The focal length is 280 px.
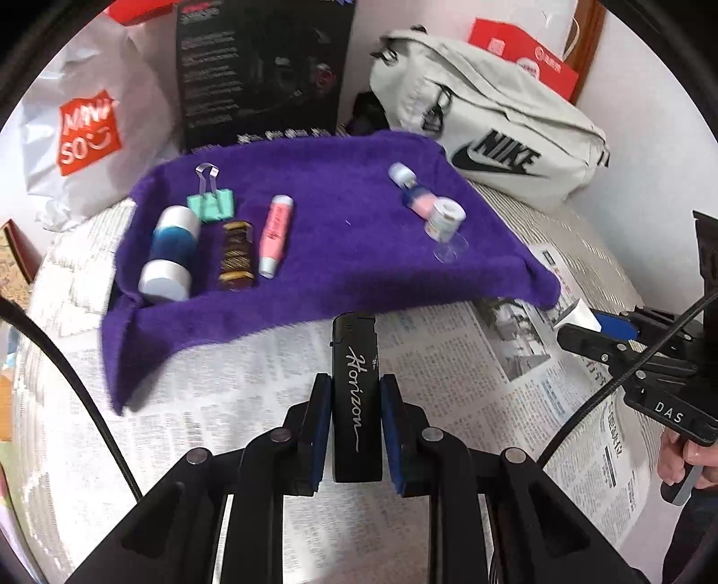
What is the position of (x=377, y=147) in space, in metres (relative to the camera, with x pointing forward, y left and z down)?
(0.285, -0.027, -0.196)

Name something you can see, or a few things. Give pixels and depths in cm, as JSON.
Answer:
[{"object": "black lighter", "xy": [356, 382], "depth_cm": 11.7}, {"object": "tape roll", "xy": [444, 219], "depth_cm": 22.2}, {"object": "purple towel", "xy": [341, 224], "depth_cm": 23.5}]

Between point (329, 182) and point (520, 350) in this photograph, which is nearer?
point (520, 350)

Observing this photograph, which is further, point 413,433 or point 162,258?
point 162,258

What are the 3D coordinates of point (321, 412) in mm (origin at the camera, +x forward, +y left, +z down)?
(91, 12, 35)

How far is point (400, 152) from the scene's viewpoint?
0.962 ft

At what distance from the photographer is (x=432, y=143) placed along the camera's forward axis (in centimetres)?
28.6

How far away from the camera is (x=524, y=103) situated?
249mm

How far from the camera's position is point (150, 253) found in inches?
6.08

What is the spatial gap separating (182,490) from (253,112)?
375mm

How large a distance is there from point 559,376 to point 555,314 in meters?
0.070

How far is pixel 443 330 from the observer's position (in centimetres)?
19.7

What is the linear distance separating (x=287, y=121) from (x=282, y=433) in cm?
36.4

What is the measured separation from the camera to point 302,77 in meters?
0.242

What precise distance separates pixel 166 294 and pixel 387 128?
41.3 cm

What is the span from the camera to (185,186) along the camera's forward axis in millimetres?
229

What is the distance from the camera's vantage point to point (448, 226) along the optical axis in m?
0.227

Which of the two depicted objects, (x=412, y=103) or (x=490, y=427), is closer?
(x=490, y=427)
